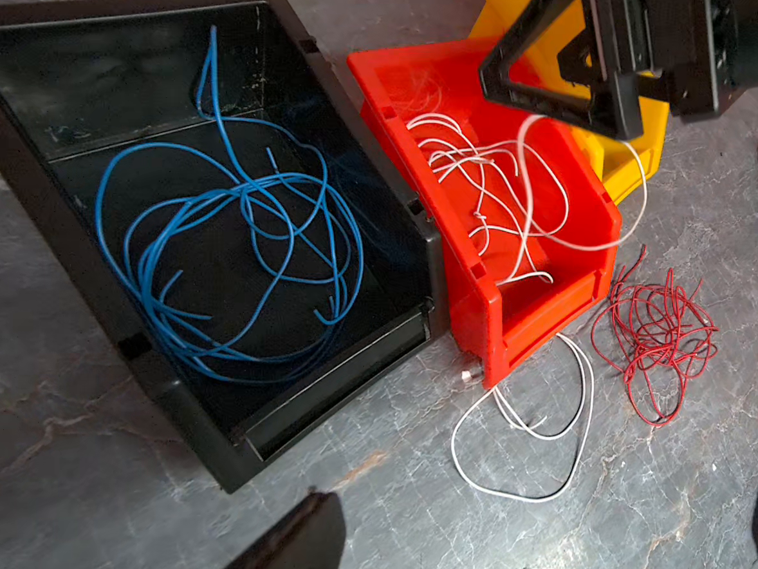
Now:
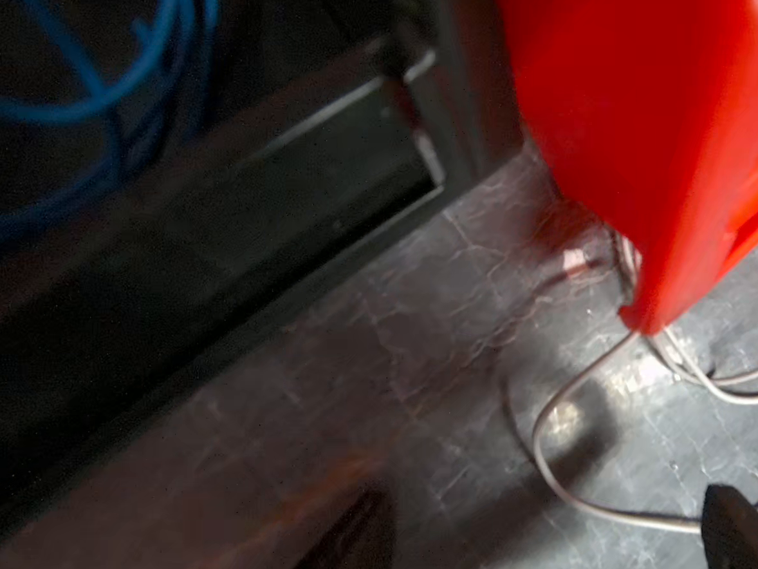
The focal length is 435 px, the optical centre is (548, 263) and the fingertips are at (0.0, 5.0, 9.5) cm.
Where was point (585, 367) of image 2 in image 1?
[471, 419]
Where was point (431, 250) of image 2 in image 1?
[412, 370]
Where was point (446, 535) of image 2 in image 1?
[413, 493]
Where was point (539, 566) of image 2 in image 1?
[453, 514]
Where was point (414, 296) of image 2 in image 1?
[405, 387]
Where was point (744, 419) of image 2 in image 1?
[544, 448]
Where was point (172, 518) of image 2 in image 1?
[309, 474]
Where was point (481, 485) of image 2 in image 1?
[428, 470]
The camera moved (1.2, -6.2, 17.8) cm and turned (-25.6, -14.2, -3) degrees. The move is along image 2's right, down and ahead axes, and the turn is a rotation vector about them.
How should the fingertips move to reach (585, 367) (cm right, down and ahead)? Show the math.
In image 1: (471, 419)
Lens distortion: small, but non-square pixels can throw off triangulation
Estimated depth: about 11.2 cm
Right of the camera: about 1.0 cm
Down from the camera: about 2.5 cm
Offset = (right, down, depth) - fingertips = (1.0, 2.5, 11.2) - (0.0, 5.0, 9.5) = (1.0, -2.5, 1.7) cm
Between the fingers? no
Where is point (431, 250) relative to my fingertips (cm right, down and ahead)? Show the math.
In image 1: (412, 370)
Lens distortion: small
Corrected for the turn = (412, 370) rotated by (25.6, 14.2, 3) degrees = (526, 167)
Disparity in x = 526 - 431 = 95 px
Pixels from centre = 526 - 548 = -22 px
Depth = (focal length * move right - pixels from centre * move ahead) / disparity = (435 * 1.2 - (-22) * 17.8) / 95 = (522 - (-391.6)) / 95 = 913.6 / 95 = 9.6 cm
Right of the camera = (x - centre x) * depth / focal length = (431 - 548) * 9.6 / 435 = -2.6 cm
Down from the camera = (y - centre y) * depth / focal length = (250 - 263) * 9.6 / 435 = -0.3 cm
Offset = (right, down, depth) - fingertips = (-2.6, -0.3, 9.6) - (0.0, 5.0, 9.5) = (-2.6, -5.3, 0.1) cm
Between the fingers? no
